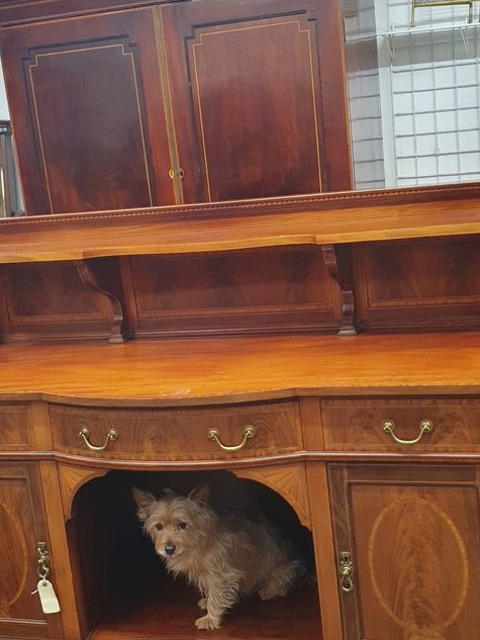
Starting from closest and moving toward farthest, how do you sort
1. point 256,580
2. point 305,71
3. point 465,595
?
1. point 465,595
2. point 256,580
3. point 305,71

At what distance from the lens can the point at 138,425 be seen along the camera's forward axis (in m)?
2.22

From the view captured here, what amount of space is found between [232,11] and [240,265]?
102 centimetres

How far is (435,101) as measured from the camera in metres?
3.92

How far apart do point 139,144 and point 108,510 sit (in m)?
1.36

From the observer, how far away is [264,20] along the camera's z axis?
126 inches

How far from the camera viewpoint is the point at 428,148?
3953 millimetres

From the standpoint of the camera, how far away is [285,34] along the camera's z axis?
10.4 feet

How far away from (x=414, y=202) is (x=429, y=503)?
2.66 feet

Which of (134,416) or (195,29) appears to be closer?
(134,416)

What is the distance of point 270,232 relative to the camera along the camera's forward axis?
255cm

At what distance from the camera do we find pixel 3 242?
2.87 m

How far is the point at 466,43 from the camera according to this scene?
152 inches

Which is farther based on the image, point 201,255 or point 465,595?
point 201,255

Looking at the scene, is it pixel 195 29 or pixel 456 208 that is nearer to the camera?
pixel 456 208

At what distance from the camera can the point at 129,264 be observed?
277cm

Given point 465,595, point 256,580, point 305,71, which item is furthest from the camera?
point 305,71

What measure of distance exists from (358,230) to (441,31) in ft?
5.88

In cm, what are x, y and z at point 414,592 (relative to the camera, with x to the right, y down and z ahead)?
(39, 61, 216)

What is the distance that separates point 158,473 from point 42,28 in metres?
1.61

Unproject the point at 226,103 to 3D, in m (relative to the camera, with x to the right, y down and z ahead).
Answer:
(-0.04, -0.73, 3.28)

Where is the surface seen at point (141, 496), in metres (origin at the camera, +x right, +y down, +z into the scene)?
(-0.26, 0.47, 2.55)

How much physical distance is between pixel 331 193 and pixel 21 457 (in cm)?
104
